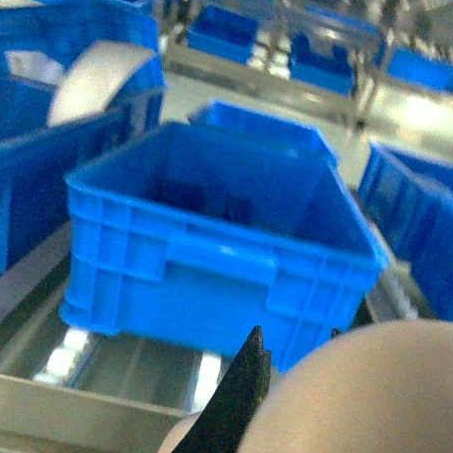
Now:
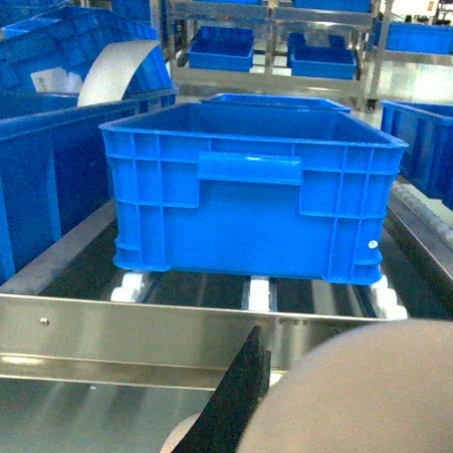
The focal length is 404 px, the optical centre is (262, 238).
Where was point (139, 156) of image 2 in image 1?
[105, 219]
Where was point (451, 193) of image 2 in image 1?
[420, 264]
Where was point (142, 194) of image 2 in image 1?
[102, 256]
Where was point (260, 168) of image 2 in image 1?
[233, 262]
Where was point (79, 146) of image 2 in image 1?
[45, 169]
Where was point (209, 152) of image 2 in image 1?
[183, 233]
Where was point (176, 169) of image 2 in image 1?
[144, 240]
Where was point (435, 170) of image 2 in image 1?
[410, 233]
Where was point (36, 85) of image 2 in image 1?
[12, 65]
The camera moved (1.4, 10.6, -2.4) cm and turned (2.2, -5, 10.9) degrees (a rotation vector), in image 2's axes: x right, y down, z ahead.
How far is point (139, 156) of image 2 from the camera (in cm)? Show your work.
Match in image 1: (105, 219)
Lens distortion: small
Without the rotation = (105, 219) rotated by (-2.2, 5, -10.9) degrees = (145, 261)
Parallax in y = 261 - 156 = 105 px
Pixels from centre = 261 - 238 = 23 px
Depth = (focal length * move down - pixels from centre * move ahead) / parallax = (404 * 10.6 - 23 * (-2.4)) / 105 = (4282.4 - (-55.2)) / 105 = 4337.6 / 105 = 41.3 cm
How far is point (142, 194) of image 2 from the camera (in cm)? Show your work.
Match in image 1: (102, 256)
Lens distortion: small
Without the rotation = (102, 256) rotated by (-2.2, 5, -10.9) degrees = (148, 297)
Parallax in y = 297 - 194 = 103 px
Pixels from centre = 297 - 238 = 59 px
Depth = (focal length * move down - pixels from centre * move ahead) / parallax = (404 * 10.6 - 59 * (-2.4)) / 103 = (4282.4 - (-141.6)) / 103 = 4424 / 103 = 43.0 cm
